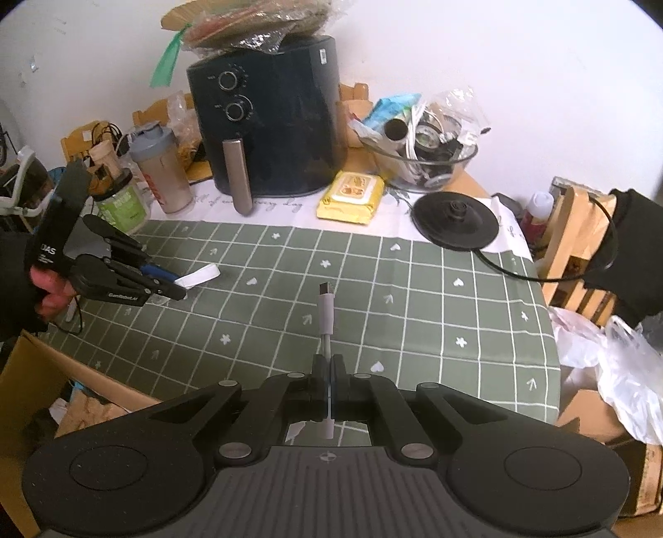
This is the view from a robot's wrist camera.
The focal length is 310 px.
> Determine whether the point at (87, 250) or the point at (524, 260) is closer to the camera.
The point at (87, 250).
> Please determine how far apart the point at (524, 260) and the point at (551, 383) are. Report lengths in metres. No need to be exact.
0.21 meters.
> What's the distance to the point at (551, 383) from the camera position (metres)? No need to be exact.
0.30 meters.
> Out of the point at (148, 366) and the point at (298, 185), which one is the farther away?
The point at (298, 185).
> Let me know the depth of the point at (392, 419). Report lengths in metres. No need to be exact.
0.07 meters.
